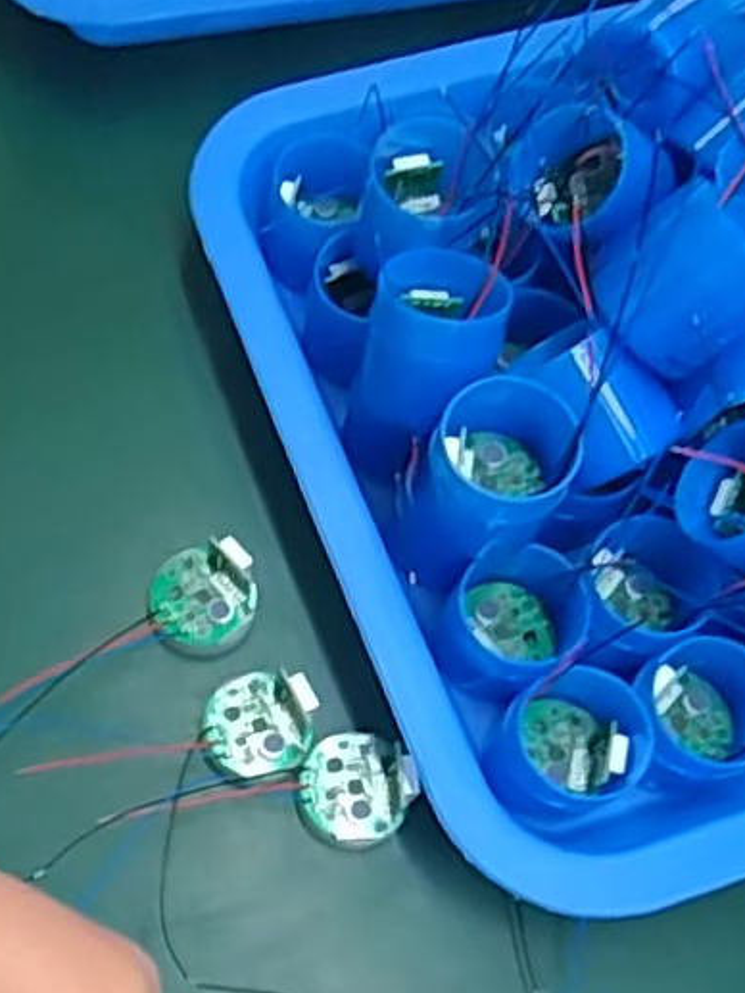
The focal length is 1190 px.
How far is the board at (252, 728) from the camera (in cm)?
27.3
